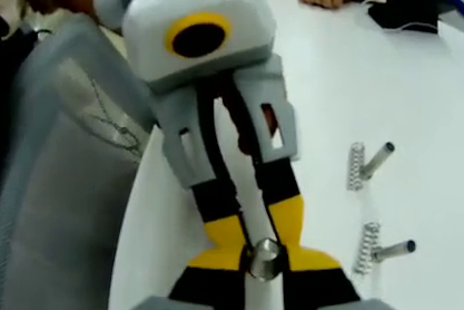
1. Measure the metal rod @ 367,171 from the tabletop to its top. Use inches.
It's 2.3 inches tall.
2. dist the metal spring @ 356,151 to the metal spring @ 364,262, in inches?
Just about 4.7 inches.
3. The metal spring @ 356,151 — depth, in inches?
Its depth is about 9.7 inches.
